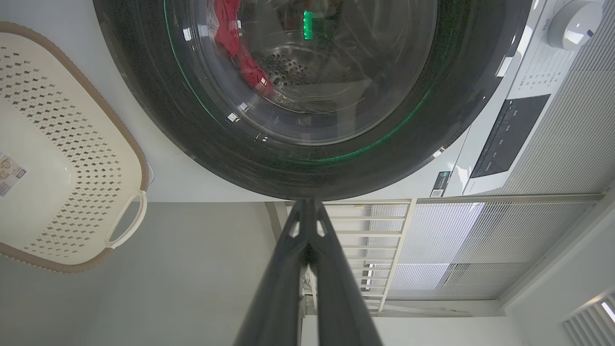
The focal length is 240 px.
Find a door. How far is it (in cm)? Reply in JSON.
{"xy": [158, 120], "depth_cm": 34.7}
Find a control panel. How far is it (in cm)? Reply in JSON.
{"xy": [509, 134], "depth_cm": 38.9}
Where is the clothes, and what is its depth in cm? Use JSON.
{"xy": [230, 29], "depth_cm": 35.4}
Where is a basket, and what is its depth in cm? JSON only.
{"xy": [96, 158], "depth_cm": 42.3}
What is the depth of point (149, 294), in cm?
63.7
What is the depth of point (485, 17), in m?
0.259
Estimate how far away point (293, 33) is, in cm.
37.0
